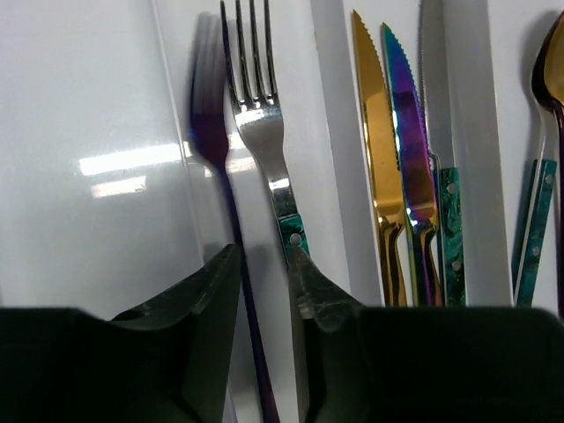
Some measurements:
For this image, is the point at x=291, y=366 less than 6 inches away from the camera?
=> No
What's the distance between the shiny teal-handled fork near x=265, y=150 and the thin purple fork near x=212, y=132 (inches)? No need to be exact.
=> 1 inch
Is the white plastic tray near x=334, y=106 out past 5 inches from the camera?
=> Yes
